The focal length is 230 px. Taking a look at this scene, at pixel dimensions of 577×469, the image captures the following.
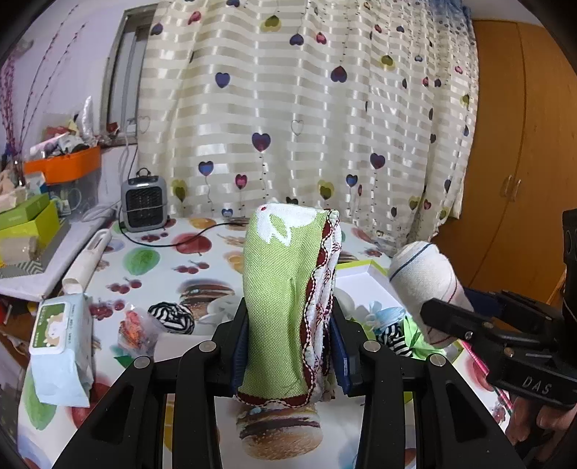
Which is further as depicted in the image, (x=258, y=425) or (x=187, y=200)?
(x=187, y=200)

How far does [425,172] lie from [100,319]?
1.21m

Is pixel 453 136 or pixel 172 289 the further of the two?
pixel 453 136

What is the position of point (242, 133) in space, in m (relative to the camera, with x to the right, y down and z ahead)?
(-0.141, -0.317, 0.643)

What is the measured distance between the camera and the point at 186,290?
343mm

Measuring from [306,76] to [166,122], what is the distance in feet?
1.44

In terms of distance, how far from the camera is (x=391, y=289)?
418 millimetres

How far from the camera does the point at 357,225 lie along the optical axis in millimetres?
931

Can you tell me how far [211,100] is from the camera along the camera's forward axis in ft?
1.76

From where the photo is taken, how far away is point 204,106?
0.54 meters

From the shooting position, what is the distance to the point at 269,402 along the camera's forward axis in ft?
0.27

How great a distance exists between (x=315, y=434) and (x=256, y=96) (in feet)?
2.57

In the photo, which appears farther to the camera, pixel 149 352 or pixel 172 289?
pixel 172 289

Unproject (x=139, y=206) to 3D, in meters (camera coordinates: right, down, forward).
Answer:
(-0.354, -0.071, 0.448)

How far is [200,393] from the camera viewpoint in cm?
5.1

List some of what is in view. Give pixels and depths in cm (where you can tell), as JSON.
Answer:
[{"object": "green folded cloth", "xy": [280, 300], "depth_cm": 9.6}, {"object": "heart-print curtain", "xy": [307, 117], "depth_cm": 65.2}, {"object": "small grey heater", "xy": [143, 202], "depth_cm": 45.1}, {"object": "wet-wipe pack", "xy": [59, 348]}]

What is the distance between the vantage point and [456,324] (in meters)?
0.10

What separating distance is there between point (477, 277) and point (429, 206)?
42.1 cm
